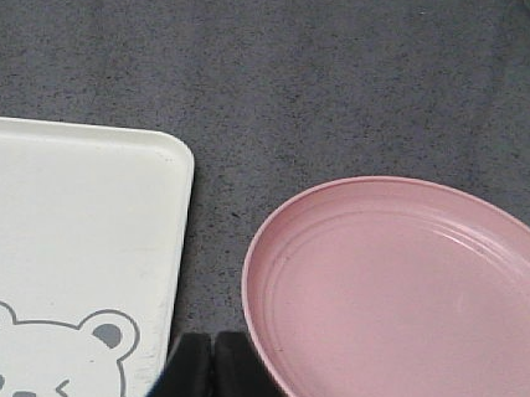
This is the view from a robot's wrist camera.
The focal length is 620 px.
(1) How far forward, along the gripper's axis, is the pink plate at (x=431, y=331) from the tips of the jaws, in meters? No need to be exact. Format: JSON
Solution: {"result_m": 0.21}
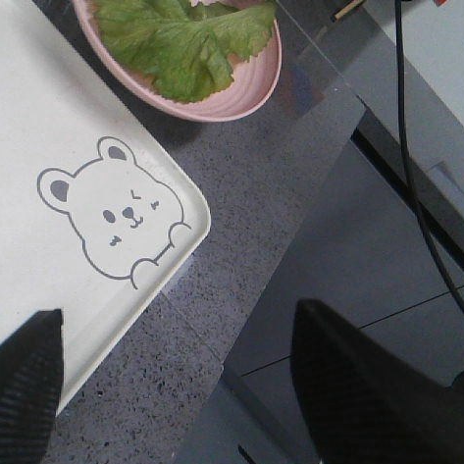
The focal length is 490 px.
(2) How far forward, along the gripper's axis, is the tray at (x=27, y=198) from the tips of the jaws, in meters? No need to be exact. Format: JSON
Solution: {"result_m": 0.18}
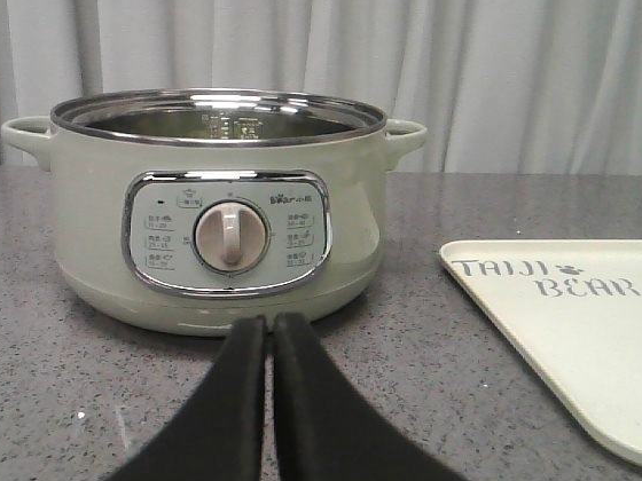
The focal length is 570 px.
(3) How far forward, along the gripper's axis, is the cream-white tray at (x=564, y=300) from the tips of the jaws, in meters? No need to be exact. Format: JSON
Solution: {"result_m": 0.27}
